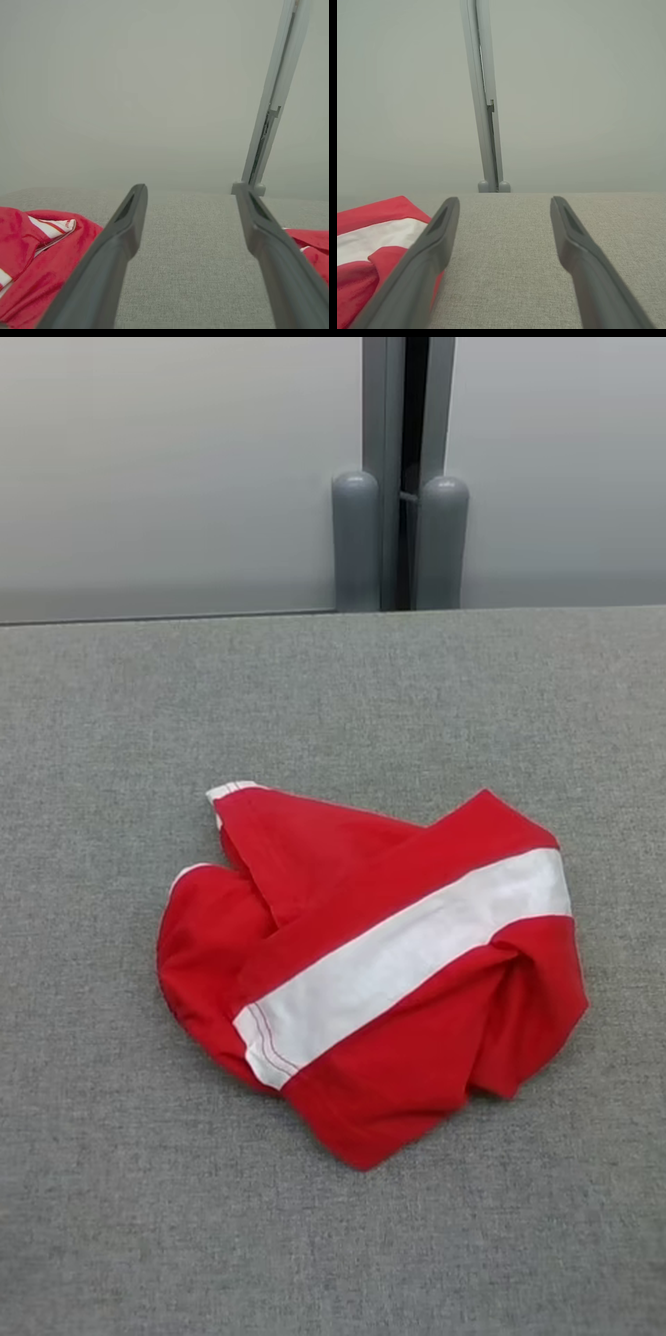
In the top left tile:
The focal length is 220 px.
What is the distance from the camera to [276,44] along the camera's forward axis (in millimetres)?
574

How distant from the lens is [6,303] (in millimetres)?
200

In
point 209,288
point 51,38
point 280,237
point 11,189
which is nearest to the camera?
point 280,237

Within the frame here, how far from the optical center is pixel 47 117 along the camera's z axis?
0.704m

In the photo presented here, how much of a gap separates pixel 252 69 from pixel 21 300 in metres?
0.669

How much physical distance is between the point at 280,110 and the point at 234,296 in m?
0.582

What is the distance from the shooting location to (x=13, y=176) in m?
0.795

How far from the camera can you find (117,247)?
0.074 meters

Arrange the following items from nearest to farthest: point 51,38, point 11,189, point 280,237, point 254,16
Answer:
point 280,237 → point 254,16 → point 51,38 → point 11,189

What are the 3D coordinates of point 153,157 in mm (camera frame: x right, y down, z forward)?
(-34, -24, 735)

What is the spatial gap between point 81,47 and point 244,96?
1.492ft

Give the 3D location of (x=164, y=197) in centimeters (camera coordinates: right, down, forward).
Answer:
(0.0, 6.1, 41.4)

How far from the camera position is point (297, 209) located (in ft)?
1.266

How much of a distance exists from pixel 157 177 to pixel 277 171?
409mm

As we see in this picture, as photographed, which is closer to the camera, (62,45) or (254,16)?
(254,16)

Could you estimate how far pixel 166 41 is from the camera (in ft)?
1.960

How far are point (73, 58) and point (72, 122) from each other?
0.576 feet

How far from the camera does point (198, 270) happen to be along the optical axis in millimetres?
252

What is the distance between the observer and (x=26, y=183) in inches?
31.41

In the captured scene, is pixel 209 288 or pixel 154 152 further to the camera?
pixel 154 152

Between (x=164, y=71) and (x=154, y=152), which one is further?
(x=154, y=152)

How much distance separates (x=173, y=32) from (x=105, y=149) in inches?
15.28

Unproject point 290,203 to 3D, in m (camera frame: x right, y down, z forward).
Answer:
(0.249, 0.076, 0.411)
